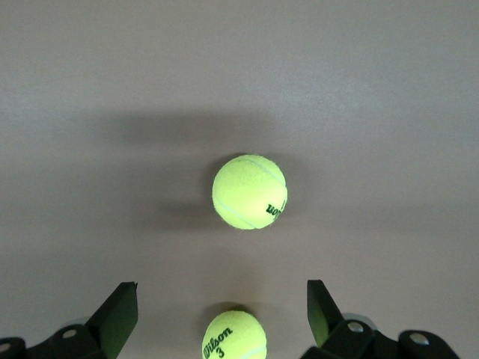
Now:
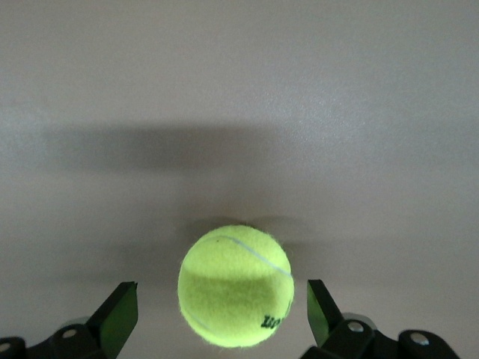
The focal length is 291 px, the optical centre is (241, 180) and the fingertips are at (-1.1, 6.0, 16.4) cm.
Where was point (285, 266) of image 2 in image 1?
[282, 179]
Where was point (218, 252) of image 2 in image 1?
[240, 167]
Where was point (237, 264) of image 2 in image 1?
[252, 172]
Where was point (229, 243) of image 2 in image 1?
[246, 162]
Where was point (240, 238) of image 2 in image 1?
[254, 160]
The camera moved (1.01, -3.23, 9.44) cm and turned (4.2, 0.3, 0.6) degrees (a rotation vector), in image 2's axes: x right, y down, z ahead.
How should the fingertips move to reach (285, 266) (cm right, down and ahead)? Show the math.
Same point in image 1: (282, 179)
Lens distortion: small
With the camera's turn undone = (282, 179) rotated by (-4.2, -0.3, -0.6) degrees = (281, 200)
Shift in y = 200 - 266 = -66 px
Pixels from centre = 200 - 180 = 20 px
Depth = (focal length × move down - pixels from centre × move ahead) / shift = (291 × (-3.23) - 20 × 9.44) / (-66) = (-939.93 - 188.8) / (-66) = -1128.73 / (-66) = 17.1 cm
Right of the camera = (x - centre x) × depth / focal length = (285 - 241) × 17.1 / 291 = 2.6 cm
Down from the camera = (y - centre y) × depth / focal length = (266 - 180) × 17.1 / 291 = 5.1 cm
Offset = (right, down, depth) - fingertips = (2.6, 5.1, 17.1) - (-1.1, 6.0, 16.4) = (3.7, -0.9, 0.7) cm
Between the fingers? maybe
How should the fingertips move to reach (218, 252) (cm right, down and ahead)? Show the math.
Same point in image 1: (240, 167)
Lens distortion: small
With the camera's turn undone = (240, 167) rotated by (-4.2, -0.3, -0.6) degrees = (238, 188)
Shift in y = 188 - 252 = -64 px
Pixels from centre = 188 - 180 = 8 px
Depth = (focal length × move down - pixels from centre × move ahead) / shift = (291 × (-3.23) - 8 × 9.44) / (-64) = (-939.93 - 75.52) / (-64) = -1015.45 / (-64) = 15.9 cm
Right of the camera = (x - centre x) × depth / focal length = (218 - 241) × 15.9 / 291 = -1.3 cm
Down from the camera = (y - centre y) × depth / focal length = (252 - 180) × 15.9 / 291 = 3.9 cm
Offset = (right, down, depth) - fingertips = (-1.3, 3.9, 15.9) - (-1.1, 6.0, 16.4) = (-0.2, -2.1, -0.5) cm
Between the fingers? no
